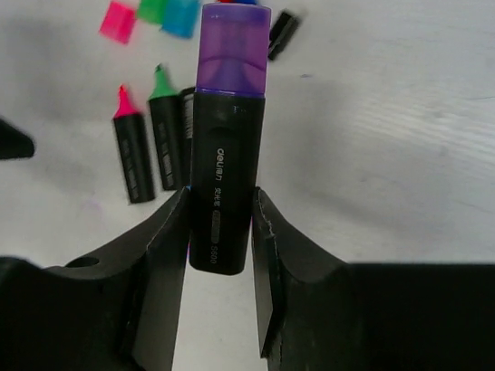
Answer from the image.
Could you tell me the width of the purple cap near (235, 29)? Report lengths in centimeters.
2.5 cm

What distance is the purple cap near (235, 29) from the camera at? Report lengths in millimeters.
126 mm

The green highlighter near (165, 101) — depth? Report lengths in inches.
10.7 in

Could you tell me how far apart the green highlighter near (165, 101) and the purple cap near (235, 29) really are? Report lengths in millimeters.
155 mm

